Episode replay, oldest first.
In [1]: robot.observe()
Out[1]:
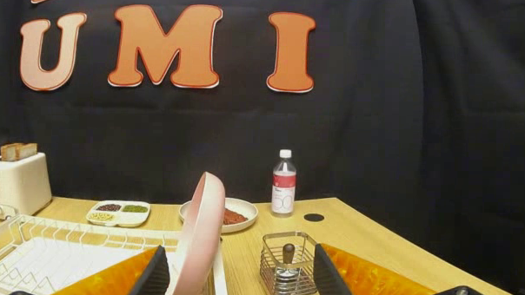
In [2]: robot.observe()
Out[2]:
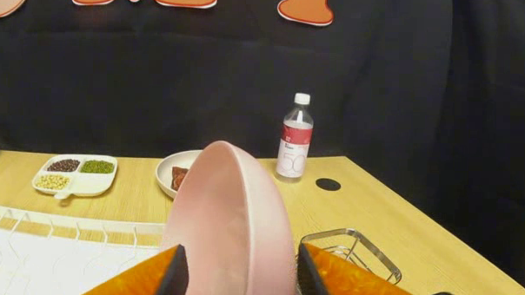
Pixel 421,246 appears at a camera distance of 37.8 centimetres.
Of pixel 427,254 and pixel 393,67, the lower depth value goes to pixel 427,254.
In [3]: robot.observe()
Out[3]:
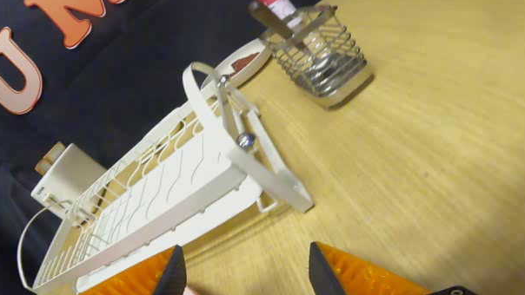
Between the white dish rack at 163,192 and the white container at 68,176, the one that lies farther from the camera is the white container.
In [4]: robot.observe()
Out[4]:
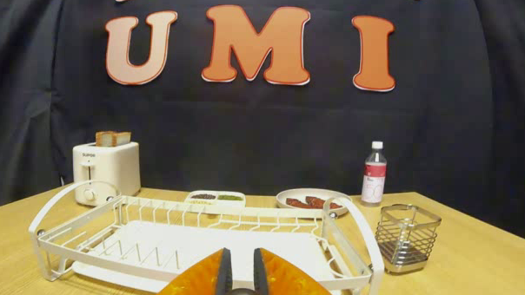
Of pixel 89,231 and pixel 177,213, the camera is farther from pixel 177,213.
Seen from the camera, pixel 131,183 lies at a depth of 65.7 centimetres.
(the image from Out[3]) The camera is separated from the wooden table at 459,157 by 15.0 centimetres.
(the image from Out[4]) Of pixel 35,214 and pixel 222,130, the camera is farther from pixel 222,130.
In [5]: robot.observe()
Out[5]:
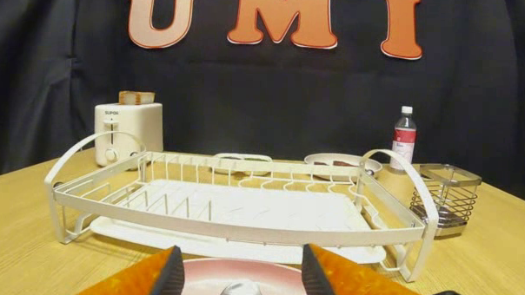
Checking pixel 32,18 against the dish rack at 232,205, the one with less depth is the dish rack at 232,205.
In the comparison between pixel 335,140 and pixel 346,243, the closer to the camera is pixel 346,243.
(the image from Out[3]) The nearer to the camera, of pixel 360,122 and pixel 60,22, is pixel 360,122.
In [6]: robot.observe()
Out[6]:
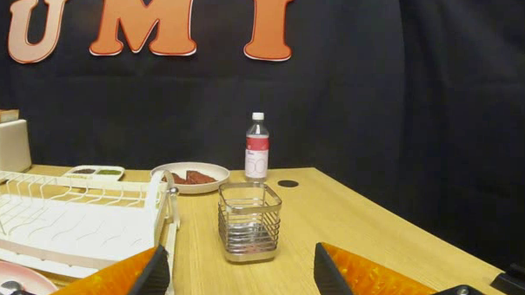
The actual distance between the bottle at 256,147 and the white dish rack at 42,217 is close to 49.7 centimetres.
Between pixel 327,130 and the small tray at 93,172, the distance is 72.0 centimetres.
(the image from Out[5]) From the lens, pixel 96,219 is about 32.2 centimetres away.
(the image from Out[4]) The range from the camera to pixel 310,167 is 88.4 centimetres.
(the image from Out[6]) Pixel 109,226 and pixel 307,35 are 83.1 centimetres apart.
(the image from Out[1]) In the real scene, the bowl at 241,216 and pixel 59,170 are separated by 61.3 centimetres, point to point.
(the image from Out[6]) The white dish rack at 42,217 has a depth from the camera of 35.5 centimetres.
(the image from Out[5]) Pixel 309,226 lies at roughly 37.2 centimetres from the camera.
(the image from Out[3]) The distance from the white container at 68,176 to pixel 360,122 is 59.0 centimetres.
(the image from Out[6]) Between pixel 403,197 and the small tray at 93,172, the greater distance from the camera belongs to pixel 403,197.
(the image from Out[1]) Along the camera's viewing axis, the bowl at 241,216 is 66.1 centimetres out.
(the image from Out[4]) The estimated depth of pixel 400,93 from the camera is 87.1 centimetres.
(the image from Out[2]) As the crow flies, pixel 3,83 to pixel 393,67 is 106.0 centimetres.
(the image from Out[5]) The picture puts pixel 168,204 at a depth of 40.6 centimetres.
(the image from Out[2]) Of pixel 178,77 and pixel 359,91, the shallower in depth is pixel 178,77.
